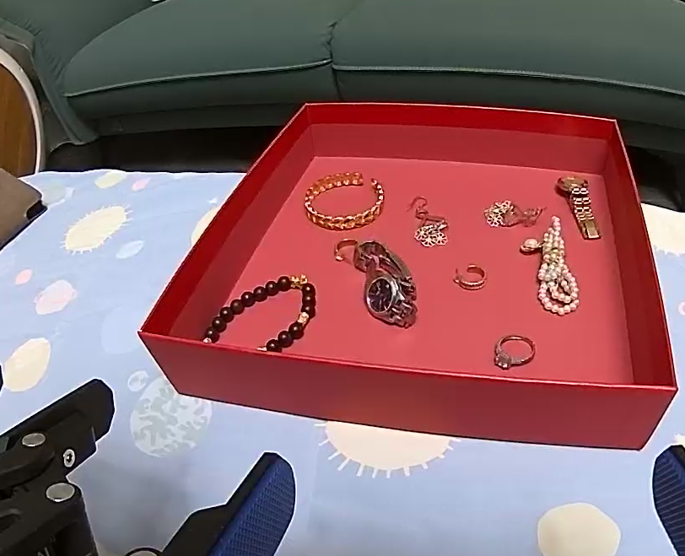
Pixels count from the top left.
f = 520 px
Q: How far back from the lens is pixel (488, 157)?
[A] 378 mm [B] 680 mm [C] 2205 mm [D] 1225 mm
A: A
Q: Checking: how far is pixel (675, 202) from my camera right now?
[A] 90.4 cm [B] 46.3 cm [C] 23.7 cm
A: A
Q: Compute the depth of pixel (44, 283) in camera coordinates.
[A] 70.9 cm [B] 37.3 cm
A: B
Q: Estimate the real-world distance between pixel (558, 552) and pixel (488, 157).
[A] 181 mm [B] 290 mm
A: B
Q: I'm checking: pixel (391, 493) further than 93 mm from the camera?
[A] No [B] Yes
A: B
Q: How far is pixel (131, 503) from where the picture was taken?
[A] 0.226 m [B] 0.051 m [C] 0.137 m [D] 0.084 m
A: A
